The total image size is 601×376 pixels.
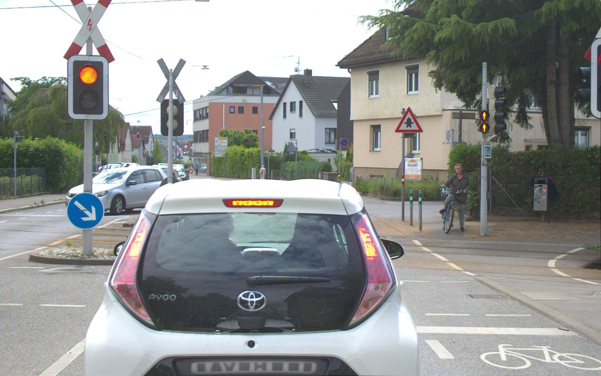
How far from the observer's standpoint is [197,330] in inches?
196

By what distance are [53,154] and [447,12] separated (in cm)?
3092

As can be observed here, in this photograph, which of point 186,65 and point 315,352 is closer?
point 315,352

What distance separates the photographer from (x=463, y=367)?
860 centimetres

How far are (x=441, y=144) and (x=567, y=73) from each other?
75.9 feet

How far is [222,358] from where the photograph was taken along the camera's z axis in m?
4.91

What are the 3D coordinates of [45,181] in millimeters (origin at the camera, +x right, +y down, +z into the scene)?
(-12378, -135, 52570)

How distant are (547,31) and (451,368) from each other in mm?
20887

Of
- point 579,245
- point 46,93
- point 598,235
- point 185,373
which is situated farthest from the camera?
point 46,93

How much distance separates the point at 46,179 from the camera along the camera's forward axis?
2087 inches

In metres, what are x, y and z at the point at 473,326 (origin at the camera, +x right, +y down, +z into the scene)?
(1.80, 1.46, 11.03)

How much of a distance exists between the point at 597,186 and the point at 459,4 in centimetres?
605

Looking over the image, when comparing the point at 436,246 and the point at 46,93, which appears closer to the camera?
the point at 436,246

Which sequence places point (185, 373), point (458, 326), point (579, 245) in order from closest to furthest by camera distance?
point (185, 373) → point (458, 326) → point (579, 245)

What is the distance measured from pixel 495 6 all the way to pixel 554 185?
506 centimetres

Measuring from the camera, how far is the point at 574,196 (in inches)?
1091

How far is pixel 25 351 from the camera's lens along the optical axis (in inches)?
349

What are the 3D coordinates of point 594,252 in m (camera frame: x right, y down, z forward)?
(6.18, 1.40, 22.37)

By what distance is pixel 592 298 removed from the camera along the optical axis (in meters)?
13.6

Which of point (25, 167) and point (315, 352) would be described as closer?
point (315, 352)

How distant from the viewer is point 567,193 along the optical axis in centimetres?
2762

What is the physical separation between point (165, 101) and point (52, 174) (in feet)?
87.9

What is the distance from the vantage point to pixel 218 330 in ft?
16.3
